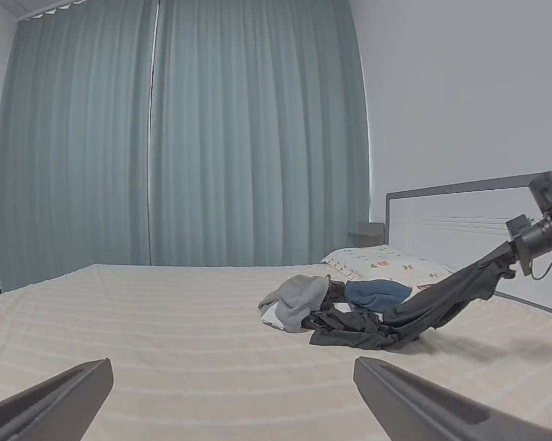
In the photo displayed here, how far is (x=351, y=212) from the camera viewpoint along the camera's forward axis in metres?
2.089

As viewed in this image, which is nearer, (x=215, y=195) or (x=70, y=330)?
(x=70, y=330)

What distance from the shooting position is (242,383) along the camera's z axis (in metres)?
0.440

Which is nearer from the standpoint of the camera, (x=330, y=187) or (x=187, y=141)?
(x=187, y=141)

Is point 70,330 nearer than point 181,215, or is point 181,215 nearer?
point 70,330

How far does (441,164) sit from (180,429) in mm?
1481

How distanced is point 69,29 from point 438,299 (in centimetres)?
319.8

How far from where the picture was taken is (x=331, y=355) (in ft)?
1.826

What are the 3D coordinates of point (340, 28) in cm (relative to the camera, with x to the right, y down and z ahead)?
(60.7, -164.9, 201.0)

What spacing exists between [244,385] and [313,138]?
1835 mm

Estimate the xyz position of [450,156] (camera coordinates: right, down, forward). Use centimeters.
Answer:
(85.2, -30.9, 117.0)

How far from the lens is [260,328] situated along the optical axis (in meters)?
0.692

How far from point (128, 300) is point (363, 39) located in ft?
8.052

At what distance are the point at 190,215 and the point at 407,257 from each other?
1419 millimetres

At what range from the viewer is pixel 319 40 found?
1.986 meters

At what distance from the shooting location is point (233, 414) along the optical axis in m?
0.351

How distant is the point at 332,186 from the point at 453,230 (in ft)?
3.387

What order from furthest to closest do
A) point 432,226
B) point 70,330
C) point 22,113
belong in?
point 22,113, point 432,226, point 70,330

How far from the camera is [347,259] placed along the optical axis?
1.434 metres

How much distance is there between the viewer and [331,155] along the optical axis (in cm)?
202.6

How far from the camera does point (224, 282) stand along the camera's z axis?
120.7 centimetres

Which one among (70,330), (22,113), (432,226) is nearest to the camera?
(70,330)

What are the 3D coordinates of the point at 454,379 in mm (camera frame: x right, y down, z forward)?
(364, 301, 424)
